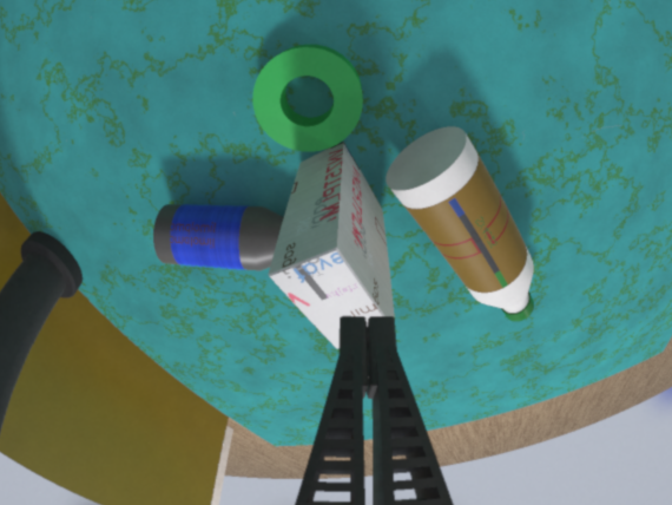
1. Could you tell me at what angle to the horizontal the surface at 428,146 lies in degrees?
90
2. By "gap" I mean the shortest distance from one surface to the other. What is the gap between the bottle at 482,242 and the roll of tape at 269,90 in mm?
36
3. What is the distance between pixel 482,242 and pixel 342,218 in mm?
99
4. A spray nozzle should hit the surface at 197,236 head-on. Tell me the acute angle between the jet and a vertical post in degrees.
37
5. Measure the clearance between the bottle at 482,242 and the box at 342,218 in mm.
17
